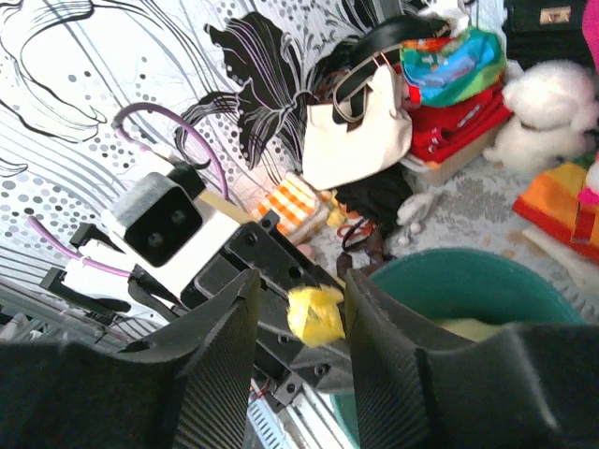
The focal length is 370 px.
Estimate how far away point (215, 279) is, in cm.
20.3
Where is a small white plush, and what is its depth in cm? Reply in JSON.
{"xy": [552, 102], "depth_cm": 58.2}
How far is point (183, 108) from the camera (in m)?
0.749
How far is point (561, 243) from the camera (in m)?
0.586
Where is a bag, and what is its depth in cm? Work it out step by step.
Location: (375, 50)
Edge pixels: (334, 104), (423, 19)
Size in pixels = sqrt((423 - 334)**2 + (104 - 19)**2) = 123 px
Physical size ~ 24.8 cm
Depth = focal length * physical size / size in pixels = 370 * 24.8 / 123 = 74.6 cm
